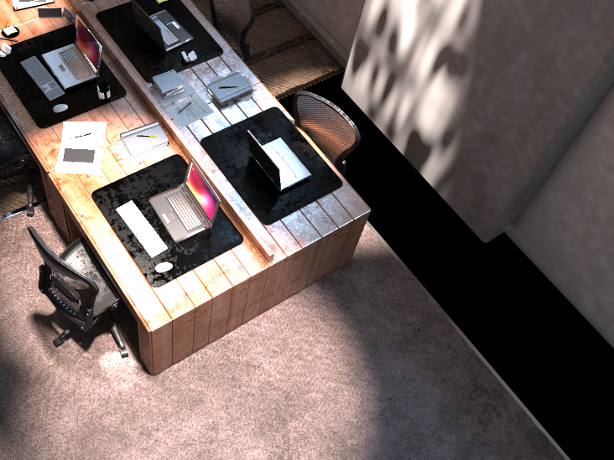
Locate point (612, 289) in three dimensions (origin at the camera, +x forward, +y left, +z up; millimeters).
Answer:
(5471, -2215, -430)

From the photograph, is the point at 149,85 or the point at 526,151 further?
the point at 149,85

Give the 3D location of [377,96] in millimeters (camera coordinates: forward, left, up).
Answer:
(6206, -584, 1115)

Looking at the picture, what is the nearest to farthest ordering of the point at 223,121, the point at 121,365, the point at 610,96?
the point at 610,96
the point at 121,365
the point at 223,121

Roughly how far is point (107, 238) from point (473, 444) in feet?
9.25

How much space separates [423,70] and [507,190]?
3.57 ft

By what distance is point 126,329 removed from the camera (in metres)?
5.20

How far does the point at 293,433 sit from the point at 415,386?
37.1 inches

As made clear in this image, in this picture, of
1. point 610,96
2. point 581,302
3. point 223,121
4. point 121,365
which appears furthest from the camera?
point 581,302

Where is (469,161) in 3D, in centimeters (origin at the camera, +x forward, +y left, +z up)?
(561, -122, 52)

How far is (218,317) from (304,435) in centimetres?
98

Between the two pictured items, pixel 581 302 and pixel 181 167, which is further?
pixel 581 302

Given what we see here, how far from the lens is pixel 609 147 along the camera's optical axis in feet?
16.1

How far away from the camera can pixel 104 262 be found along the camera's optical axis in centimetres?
465

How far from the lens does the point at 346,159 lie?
250 inches

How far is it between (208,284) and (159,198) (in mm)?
709

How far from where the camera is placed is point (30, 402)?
15.8ft

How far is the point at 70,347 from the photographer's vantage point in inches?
200

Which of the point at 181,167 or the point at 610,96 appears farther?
the point at 181,167

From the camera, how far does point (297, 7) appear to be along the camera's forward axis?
7.11m

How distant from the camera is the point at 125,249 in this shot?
4711 millimetres

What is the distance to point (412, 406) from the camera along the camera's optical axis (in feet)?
17.1

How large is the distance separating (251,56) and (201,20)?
3.16 feet
